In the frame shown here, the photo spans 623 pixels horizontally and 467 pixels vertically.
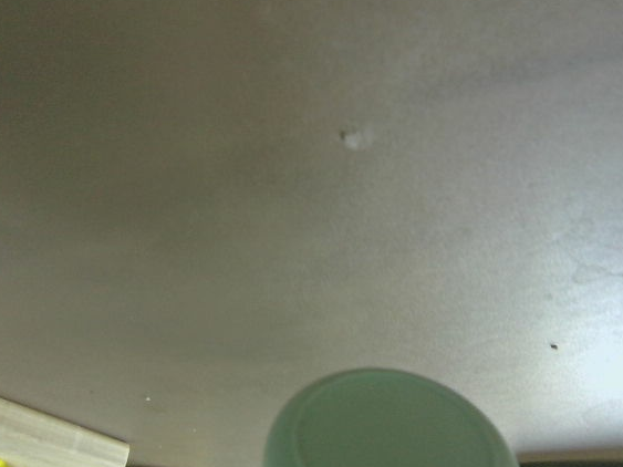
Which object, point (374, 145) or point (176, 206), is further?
point (176, 206)

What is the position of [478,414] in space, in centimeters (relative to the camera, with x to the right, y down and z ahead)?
(3.9, 4.3, 12.0)

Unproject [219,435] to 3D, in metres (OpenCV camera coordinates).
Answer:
(-0.059, 0.130, 0.332)

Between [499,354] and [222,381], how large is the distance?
0.128 m

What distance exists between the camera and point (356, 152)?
4.56 inches

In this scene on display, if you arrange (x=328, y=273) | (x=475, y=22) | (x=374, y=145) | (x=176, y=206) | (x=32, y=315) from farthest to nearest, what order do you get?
(x=32, y=315), (x=328, y=273), (x=176, y=206), (x=374, y=145), (x=475, y=22)

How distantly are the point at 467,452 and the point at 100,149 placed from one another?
0.349ft

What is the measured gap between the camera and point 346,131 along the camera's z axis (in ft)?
0.363

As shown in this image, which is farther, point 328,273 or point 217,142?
point 328,273

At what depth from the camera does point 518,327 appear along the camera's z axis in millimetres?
189

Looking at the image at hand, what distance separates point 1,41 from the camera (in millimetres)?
95

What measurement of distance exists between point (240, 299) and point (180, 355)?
6.3 cm

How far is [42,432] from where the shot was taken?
29.4cm

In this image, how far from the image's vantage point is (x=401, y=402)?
121mm

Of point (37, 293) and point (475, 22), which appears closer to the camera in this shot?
point (475, 22)

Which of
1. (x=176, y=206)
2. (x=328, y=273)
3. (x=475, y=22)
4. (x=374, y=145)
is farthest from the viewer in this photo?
(x=328, y=273)

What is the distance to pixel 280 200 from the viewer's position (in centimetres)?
13.2

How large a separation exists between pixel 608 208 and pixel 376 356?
4.57 inches

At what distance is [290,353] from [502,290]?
9.3 cm

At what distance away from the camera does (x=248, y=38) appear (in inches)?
3.65

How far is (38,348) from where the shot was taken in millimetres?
219

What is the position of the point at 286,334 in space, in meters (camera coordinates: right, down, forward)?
(-0.010, 0.040, 0.201)
